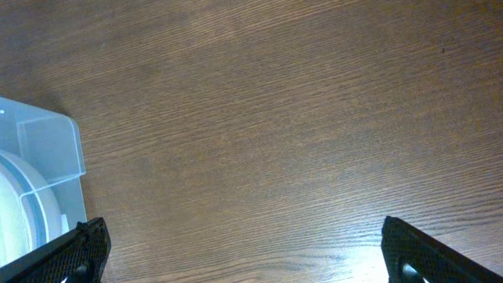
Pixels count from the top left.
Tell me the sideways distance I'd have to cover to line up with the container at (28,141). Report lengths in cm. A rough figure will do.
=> 26 centimetres left.
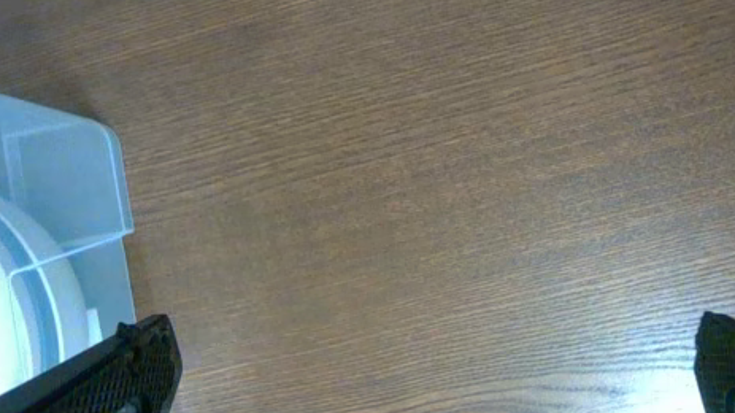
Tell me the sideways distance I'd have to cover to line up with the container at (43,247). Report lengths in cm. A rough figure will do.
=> 21 centimetres left.
